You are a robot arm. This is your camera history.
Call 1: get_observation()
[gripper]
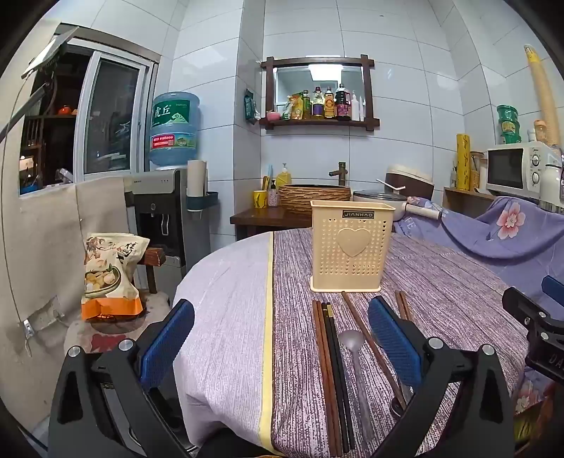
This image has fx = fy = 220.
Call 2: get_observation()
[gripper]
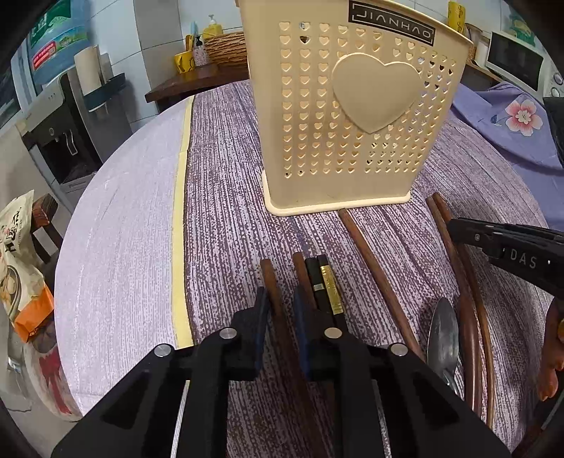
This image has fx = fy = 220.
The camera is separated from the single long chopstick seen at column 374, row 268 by 13.4 centimetres.
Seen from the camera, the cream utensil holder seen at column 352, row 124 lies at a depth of 10.7 centimetres.
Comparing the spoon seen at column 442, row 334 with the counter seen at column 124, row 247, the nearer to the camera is the spoon.
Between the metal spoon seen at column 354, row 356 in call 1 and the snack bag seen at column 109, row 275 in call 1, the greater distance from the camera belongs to the snack bag.
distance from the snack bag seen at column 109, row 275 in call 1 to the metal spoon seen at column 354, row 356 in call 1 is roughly 52.4 centimetres
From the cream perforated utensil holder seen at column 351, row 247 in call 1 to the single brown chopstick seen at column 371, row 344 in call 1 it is 16.2 centimetres.
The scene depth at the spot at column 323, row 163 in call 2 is 13.1 centimetres.
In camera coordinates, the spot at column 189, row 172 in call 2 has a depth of 20.4 centimetres.
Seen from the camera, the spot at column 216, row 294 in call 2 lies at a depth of 13.0 centimetres.
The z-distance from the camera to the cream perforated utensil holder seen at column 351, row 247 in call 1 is 34.3 centimetres.
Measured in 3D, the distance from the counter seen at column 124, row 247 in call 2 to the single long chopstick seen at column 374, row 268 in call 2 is 20.2 centimetres.
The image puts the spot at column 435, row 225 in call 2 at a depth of 15.3 centimetres.
